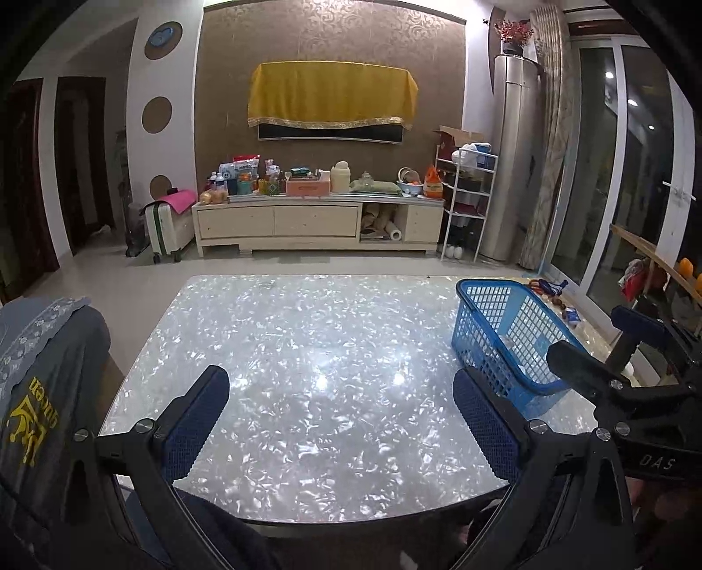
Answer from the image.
How far is pixel (404,436) located from pixel (200,121)?
A) 3.50 m B) 5.24 m C) 7.86 m D) 2.33 m
D

What distance is there between pixel (177,449) and pixel (209,92)?
A) 3.81 m B) 1.44 m C) 2.34 m D) 0.88 m
C

Can you measure pixel (235,203) to pixel (237,166)?
A) 0.47 m B) 0.66 m C) 0.33 m D) 0.93 m
C

What's the depth of pixel (200,121) in this frame?
A) 1.58 m B) 0.93 m C) 2.68 m D) 4.54 m
A

Pixel (404,436) further away than pixel (209,92)?
A) Yes B) No
B

What is the distance between the camera and pixel (155,204)?
A) 0.73 m B) 1.51 m
B

Estimate the distance from the camera to pixel (235,203).
A) 3.30 m B) 2.30 m C) 1.60 m
C

Tell me the distance between the camera and pixel (237,166).
A) 1.67 m B) 6.81 m C) 3.37 m D) 0.82 m
A

